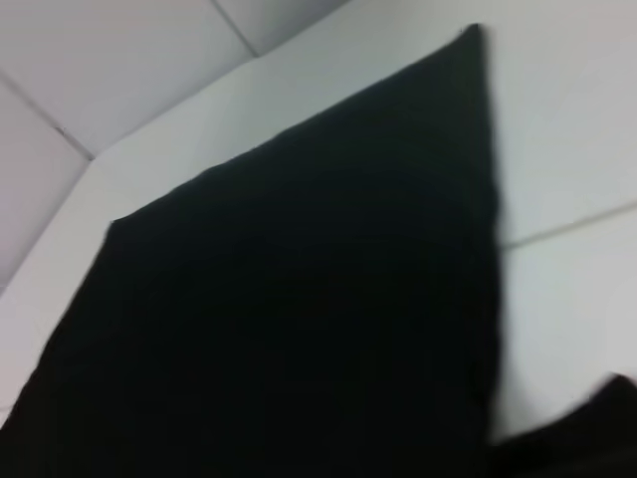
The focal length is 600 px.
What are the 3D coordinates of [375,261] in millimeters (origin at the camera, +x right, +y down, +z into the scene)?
(35, 14, 411)

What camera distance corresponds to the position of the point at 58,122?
107.0cm

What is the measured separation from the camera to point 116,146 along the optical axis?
1070 millimetres

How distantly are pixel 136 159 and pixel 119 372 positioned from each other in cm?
50.8

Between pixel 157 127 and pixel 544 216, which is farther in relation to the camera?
pixel 157 127

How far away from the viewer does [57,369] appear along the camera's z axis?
0.597 metres

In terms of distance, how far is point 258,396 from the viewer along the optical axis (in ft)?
1.261

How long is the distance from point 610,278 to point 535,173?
0.104 m

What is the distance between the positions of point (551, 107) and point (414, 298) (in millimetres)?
174

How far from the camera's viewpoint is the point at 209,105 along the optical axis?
0.916 metres

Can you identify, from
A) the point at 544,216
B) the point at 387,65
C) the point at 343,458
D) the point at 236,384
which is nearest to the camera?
the point at 343,458

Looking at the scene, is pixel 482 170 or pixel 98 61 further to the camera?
pixel 98 61

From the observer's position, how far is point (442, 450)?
280 mm

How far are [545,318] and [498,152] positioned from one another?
153mm

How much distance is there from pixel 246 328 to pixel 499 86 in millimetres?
273

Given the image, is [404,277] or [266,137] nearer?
[404,277]

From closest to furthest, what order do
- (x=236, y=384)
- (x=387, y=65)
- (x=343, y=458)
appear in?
(x=343, y=458) → (x=236, y=384) → (x=387, y=65)

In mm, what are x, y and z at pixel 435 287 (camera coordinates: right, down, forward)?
(66, 27, 360)

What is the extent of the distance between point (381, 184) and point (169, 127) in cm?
58.4

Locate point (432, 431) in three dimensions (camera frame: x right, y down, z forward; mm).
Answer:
(52, 91, 290)

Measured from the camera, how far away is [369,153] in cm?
51.9

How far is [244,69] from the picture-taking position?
0.936 m

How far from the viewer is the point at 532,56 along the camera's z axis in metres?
0.480
